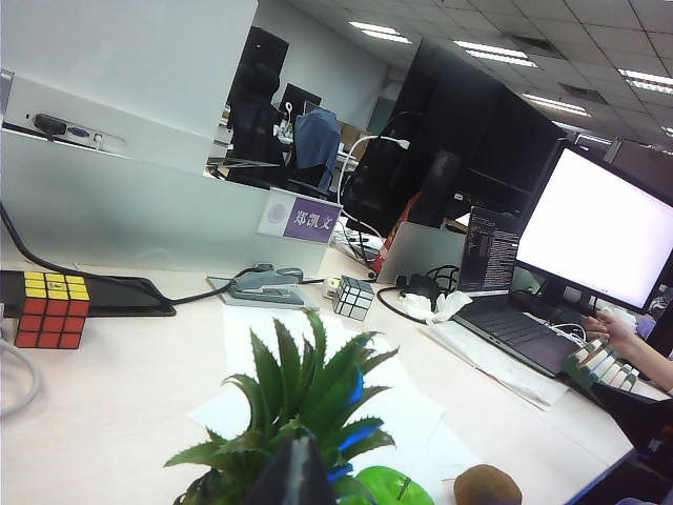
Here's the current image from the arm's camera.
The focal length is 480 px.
Is the spot at pixel 16,405 or the laptop @ 505,285 the nearer one? Answer in a sentence.
Out of the spot at pixel 16,405 and the laptop @ 505,285, closest to the camera is the spot at pixel 16,405.
Straight-line distance, the spot at pixel 7,81 to the laptop @ 505,285? Answer in a sentence.
Taking depth into account, the spot at pixel 7,81 and the laptop @ 505,285 are 116.2 cm apart.
Please compute the straight-line distance between the spot at pixel 494,282 and the spot at pixel 53,408. Answer in a sentence.
A string stretched from the spot at pixel 494,282 to the spot at pixel 53,408 would measure 106.5 cm.
Figure out whether the spot at pixel 472,330 or the spot at pixel 7,81 is nearer the camera. Answer in a sentence.
Between the spot at pixel 7,81 and the spot at pixel 472,330, the lens is nearest to the spot at pixel 7,81.
Which one is more in the foreground, the spot at pixel 552,205 or the spot at pixel 633,102? Answer in a sentence.
Of the spot at pixel 552,205 and the spot at pixel 633,102, nearest the camera position is the spot at pixel 552,205.
Measure the straight-line distance from the spot at pixel 552,205 to the spot at pixel 633,102. Answer in a sentence.
Measured in 3D, the distance from the spot at pixel 552,205 to the spot at pixel 633,102 is 587.2 cm.
Estimate how far from the lens the spot at pixel 53,408 is. Answer in a sentence.
Relative to the camera, the spot at pixel 53,408 sits at a depth of 41.5 cm.
i need the depth for the spot at pixel 494,282
Answer in a sentence.
The picture puts the spot at pixel 494,282 at a depth of 125.9 cm.
